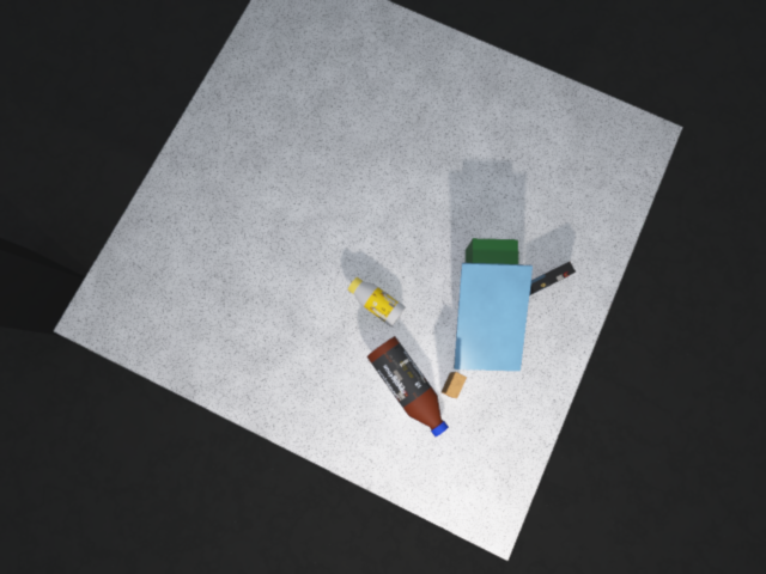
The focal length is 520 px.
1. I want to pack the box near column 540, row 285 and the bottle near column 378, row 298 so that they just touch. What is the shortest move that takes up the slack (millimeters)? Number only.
220
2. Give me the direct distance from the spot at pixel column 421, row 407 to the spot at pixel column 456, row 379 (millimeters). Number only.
73
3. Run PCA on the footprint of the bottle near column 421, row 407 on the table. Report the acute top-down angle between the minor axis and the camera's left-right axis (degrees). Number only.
38
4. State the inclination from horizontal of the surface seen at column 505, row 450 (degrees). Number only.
0
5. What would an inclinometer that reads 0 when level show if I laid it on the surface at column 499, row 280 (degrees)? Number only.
27
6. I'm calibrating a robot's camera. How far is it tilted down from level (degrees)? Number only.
80
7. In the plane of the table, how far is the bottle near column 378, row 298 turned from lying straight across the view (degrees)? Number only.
36
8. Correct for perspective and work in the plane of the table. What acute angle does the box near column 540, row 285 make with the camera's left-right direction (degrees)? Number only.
26
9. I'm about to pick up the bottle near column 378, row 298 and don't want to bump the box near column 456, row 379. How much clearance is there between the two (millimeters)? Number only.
130
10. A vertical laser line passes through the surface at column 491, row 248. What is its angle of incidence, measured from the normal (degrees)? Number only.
0
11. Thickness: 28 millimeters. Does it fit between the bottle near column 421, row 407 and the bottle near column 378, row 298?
no
